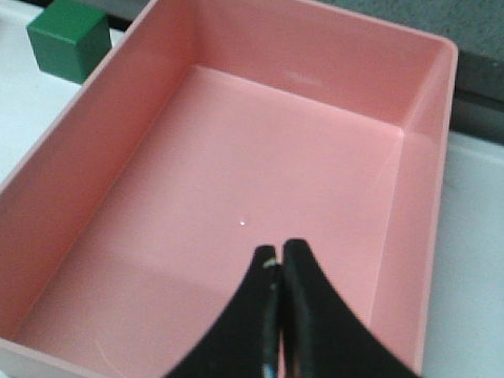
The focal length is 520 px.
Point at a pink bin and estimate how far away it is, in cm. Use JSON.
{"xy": [254, 116], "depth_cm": 47.0}
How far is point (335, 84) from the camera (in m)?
0.47
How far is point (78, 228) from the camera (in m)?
0.37
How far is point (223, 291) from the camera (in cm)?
35.9
